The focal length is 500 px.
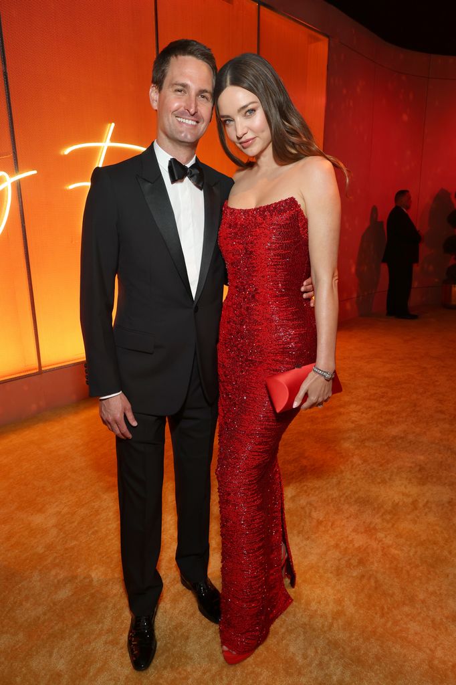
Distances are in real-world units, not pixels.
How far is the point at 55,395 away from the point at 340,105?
5159 millimetres

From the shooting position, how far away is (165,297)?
5.32 feet

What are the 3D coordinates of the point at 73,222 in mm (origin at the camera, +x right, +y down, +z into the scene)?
(-1202, -936, 3904)

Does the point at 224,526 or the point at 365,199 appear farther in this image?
the point at 365,199

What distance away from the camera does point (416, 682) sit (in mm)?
1656

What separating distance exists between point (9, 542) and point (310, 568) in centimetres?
141

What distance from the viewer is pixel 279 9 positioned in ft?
17.2

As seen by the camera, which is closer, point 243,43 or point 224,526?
point 224,526

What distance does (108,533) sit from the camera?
2.44 metres

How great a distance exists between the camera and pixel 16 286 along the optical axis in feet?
12.0

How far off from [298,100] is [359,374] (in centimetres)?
340

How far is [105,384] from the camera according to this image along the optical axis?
1599 mm

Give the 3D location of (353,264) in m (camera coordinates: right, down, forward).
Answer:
(1.83, -1.14, 7.32)

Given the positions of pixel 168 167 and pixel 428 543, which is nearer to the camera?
pixel 168 167

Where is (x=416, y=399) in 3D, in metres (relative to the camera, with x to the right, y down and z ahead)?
(1.58, 0.48, 4.18)

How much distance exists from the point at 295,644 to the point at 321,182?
1600 mm

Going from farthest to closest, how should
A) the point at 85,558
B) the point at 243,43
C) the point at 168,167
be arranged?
the point at 243,43, the point at 85,558, the point at 168,167

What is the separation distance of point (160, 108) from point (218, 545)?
1882 millimetres

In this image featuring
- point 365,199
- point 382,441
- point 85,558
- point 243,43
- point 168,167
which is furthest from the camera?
point 365,199

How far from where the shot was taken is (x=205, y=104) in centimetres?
163

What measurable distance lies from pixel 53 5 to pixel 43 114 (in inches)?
28.8

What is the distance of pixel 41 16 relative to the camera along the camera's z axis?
3.43 metres

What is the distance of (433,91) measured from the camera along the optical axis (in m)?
8.13
